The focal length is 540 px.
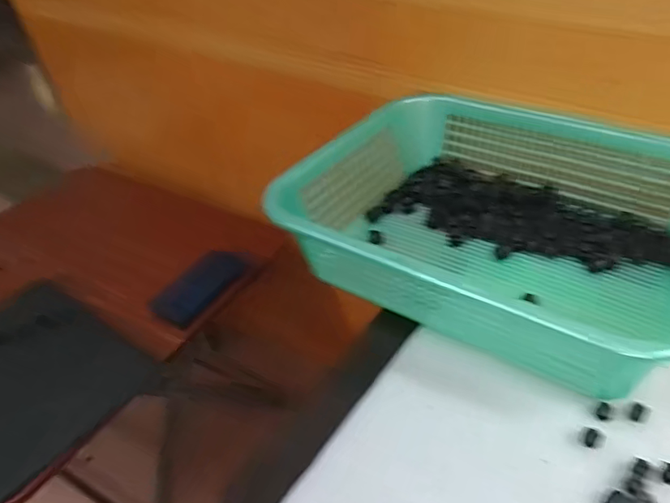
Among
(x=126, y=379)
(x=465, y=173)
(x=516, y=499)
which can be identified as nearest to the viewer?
(x=516, y=499)

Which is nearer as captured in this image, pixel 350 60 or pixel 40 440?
pixel 40 440

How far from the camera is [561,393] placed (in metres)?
0.42

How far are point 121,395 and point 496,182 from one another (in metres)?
0.55

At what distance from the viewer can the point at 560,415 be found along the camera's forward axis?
402mm

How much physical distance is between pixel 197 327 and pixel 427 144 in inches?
18.08

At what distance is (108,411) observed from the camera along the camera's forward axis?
2.368 feet

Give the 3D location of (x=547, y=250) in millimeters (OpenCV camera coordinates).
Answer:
(217, -1, 531)

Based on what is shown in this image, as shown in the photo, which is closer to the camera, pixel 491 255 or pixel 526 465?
pixel 526 465

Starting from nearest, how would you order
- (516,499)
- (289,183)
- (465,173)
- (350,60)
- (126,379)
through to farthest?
1. (516,499)
2. (289,183)
3. (465,173)
4. (126,379)
5. (350,60)

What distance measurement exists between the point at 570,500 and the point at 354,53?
2.938 ft

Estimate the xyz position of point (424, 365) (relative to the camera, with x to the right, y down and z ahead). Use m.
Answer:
(0.078, 0.098, 0.453)

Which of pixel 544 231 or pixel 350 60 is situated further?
pixel 350 60

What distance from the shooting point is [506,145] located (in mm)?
613

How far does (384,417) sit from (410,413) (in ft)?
0.07

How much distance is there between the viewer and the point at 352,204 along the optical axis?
0.60 meters

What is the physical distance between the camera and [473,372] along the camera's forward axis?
448 mm

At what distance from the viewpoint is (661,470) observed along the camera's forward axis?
1.155ft

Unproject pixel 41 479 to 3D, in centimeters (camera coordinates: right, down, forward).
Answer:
(-36.5, 28.6, 68.6)

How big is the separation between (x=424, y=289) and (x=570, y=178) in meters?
0.26

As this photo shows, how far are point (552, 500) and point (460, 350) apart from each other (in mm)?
147

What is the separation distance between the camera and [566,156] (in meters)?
0.58

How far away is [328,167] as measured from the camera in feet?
1.87
